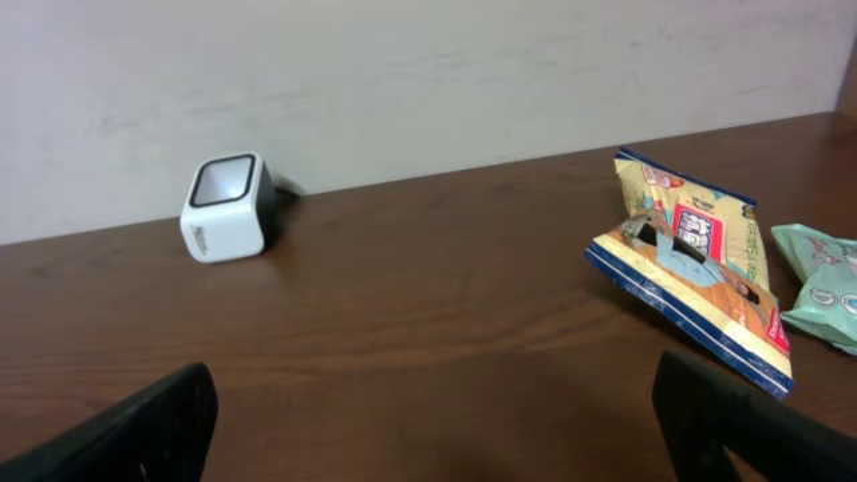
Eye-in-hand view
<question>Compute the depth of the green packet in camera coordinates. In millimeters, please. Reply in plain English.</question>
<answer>Close to 300 mm.</answer>
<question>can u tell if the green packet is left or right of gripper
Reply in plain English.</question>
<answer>From what I can see, right.</answer>
